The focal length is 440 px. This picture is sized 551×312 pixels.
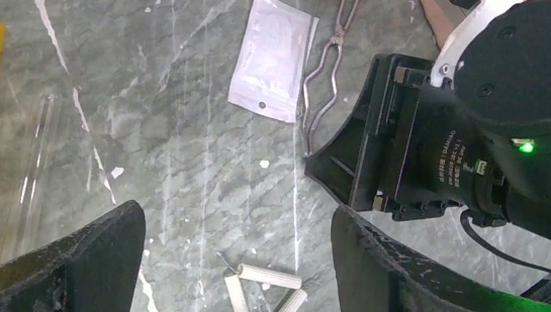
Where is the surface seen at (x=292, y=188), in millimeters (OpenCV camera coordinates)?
(14, 26, 356)

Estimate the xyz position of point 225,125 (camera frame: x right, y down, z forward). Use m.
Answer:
(-0.039, -0.023, 0.336)

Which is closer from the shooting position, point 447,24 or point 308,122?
point 308,122

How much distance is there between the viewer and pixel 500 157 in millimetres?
170

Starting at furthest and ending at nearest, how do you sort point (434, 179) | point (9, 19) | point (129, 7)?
point (129, 7) > point (9, 19) > point (434, 179)

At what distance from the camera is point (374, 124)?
0.264 metres

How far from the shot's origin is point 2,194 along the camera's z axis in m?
0.266

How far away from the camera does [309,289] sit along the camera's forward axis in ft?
1.164

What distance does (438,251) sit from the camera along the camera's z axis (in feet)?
1.368

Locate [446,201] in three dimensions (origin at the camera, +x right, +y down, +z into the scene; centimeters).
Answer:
(11.1, 3.0, 29.0)

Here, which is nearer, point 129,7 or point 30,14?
point 30,14

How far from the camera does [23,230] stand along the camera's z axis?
270 mm

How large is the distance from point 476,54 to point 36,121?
258 mm

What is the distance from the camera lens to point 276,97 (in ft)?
1.165

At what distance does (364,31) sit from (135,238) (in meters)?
0.327

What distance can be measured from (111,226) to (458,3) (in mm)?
237

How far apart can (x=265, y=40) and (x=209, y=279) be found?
0.192m

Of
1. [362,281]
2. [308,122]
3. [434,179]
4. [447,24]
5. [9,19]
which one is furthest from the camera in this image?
[447,24]

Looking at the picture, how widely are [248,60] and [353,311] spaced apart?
26.3cm

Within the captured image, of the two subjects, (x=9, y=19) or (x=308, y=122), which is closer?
(x=9, y=19)

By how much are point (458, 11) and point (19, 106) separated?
28.1cm

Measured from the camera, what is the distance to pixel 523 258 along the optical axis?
467 mm

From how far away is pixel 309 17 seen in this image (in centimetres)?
37.2
